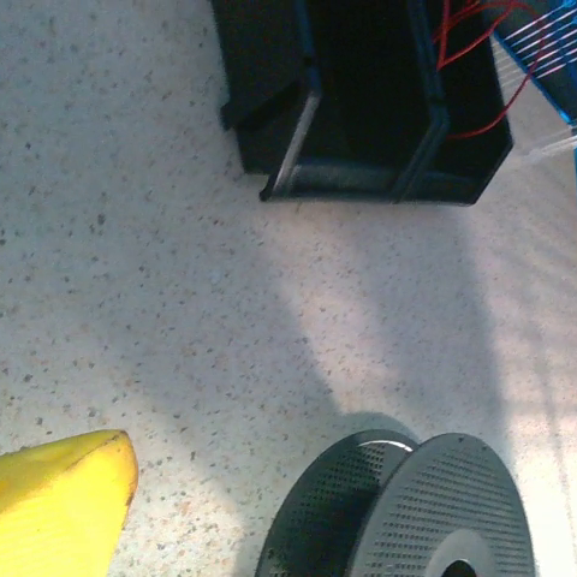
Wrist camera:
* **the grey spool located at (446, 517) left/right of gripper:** right
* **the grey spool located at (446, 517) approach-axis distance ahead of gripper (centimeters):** 11.3
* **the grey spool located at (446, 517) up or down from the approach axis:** down
